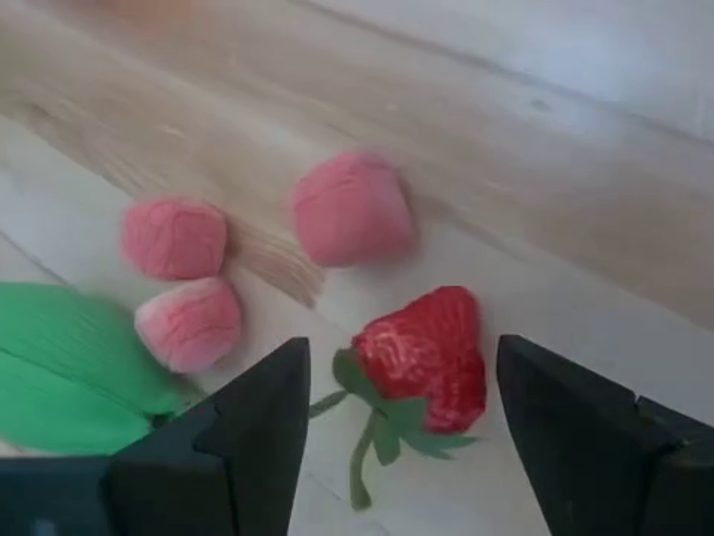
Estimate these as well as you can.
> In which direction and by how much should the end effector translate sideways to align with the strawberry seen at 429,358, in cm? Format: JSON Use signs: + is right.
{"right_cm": 0.4}
